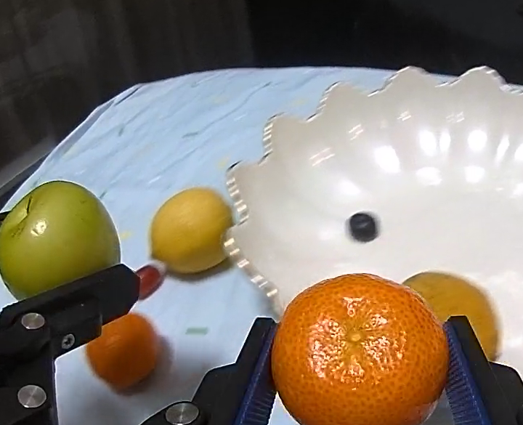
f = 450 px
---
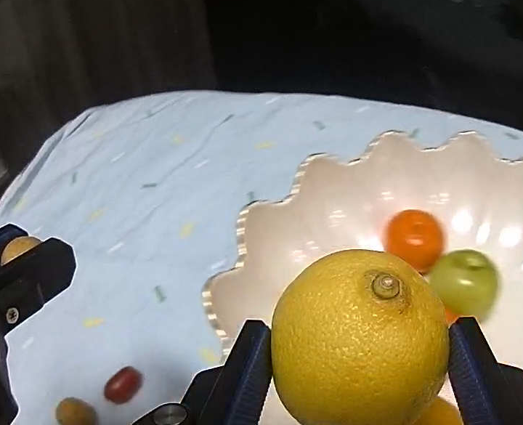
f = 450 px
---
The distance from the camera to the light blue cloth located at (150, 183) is 16.2 inches.
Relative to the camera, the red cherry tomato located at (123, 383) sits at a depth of 10.9 inches.
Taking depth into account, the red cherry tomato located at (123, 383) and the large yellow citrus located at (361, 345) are 9.1 inches apart.
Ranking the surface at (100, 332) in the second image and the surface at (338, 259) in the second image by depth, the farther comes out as the surface at (100, 332) in the second image.
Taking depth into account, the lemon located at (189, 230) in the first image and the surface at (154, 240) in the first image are 1.2 inches apart.
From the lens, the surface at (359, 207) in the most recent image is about 12.6 inches away.
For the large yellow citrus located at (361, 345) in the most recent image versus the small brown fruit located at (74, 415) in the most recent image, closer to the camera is the large yellow citrus.
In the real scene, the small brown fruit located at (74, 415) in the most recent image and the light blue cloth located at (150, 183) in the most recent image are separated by 8.8 inches, point to point.
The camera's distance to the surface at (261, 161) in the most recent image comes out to 16.3 inches.
